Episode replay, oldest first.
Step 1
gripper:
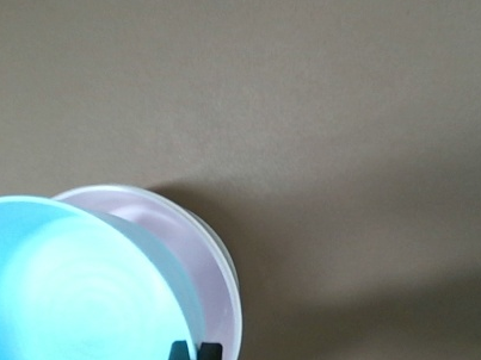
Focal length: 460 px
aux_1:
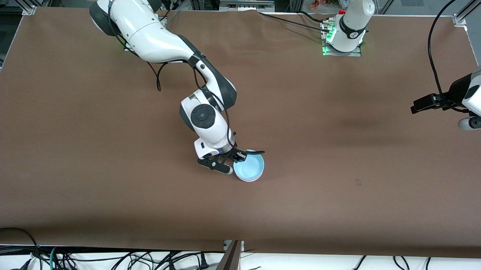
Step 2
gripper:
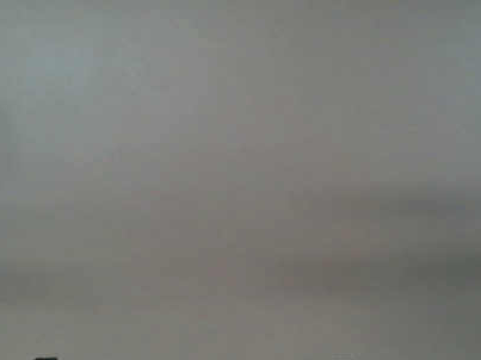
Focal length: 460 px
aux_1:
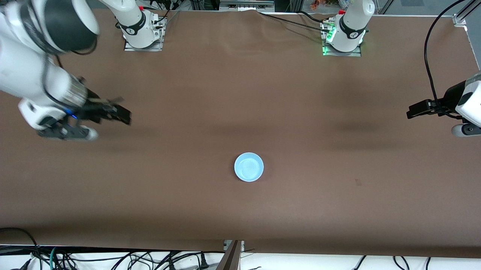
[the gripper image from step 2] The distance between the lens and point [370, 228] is 53.3 cm.
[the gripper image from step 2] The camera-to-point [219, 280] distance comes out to 55.2 cm.
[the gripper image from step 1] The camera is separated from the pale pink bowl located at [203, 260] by 23.7 cm.
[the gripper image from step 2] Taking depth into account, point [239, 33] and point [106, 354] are 42.2 cm apart.
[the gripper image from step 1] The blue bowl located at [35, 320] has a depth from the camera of 19.6 cm.
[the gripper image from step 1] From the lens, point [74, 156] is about 26.6 cm away.
